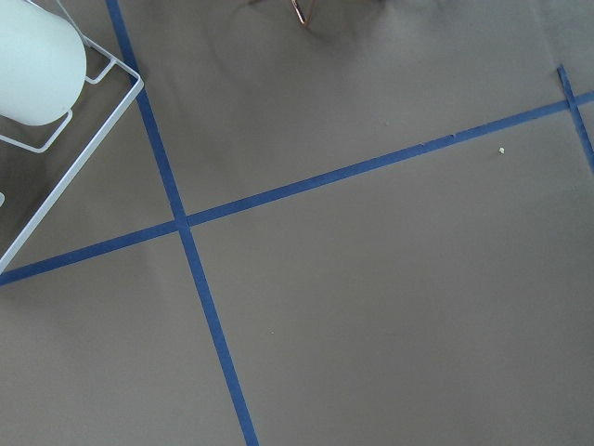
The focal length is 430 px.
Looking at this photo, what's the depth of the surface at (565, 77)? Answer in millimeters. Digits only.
436
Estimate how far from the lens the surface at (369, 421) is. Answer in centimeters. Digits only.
38.5
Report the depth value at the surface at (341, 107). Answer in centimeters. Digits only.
40.3
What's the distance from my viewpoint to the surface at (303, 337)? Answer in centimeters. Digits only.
38.3
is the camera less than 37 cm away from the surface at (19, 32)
yes
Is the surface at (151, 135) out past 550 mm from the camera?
no
